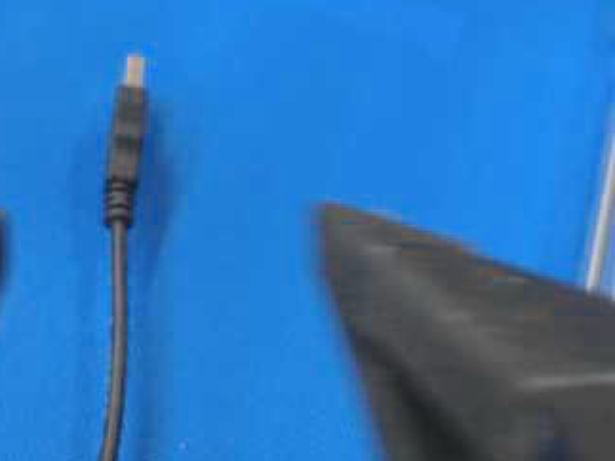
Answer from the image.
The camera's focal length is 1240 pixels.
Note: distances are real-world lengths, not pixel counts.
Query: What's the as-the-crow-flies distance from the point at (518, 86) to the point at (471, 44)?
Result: 0.7in
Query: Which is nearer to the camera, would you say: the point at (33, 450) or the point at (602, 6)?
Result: The point at (33, 450)
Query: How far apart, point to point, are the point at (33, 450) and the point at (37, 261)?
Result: 1.8in
